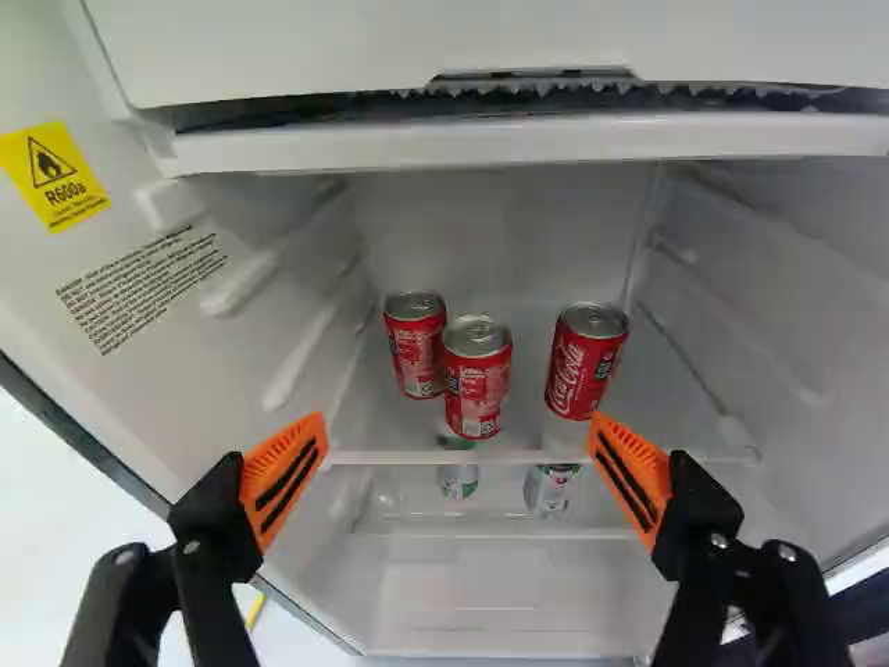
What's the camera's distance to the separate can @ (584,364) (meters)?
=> The camera is 0.272 m from the separate can @ (584,364).
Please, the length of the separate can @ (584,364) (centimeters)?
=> 11.1 cm end to end.
